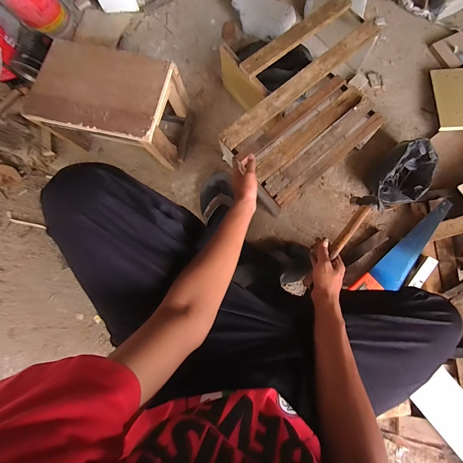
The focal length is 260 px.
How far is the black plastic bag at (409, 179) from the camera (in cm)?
74.1
